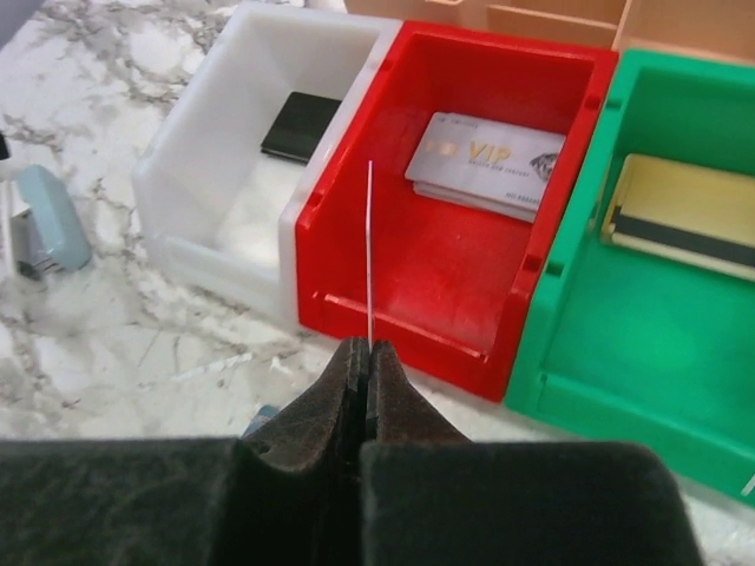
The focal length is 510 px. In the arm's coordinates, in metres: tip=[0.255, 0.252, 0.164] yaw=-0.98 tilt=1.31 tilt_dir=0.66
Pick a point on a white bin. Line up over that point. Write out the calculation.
White bin: at (222, 195)
Going straight down, the gripper lands at: (446, 430)
Error right in the image ≈ -0.149 m
Error up in the image ≈ 0.165 m
Image right, in the arm's axes = (cos(yaw), sin(yaw)) = (cos(-0.98), sin(-0.98)) = (0.557, -0.830)
Image up, in the arm's axes = (-sin(yaw), cos(yaw)) = (0.830, 0.557)
Move = error right × image right + error up × image up = -0.149 × (0.557, -0.830) + 0.165 × (0.830, 0.557) = (0.054, 0.216) m
Target = tip + move = (0.255, 0.252) + (0.054, 0.216) = (0.309, 0.468) m
Length of the move = √(0.054² + 0.216²) = 0.223 m
Lined up before moving (within 0.02 m)? 0.223 ≥ 0.02, so no
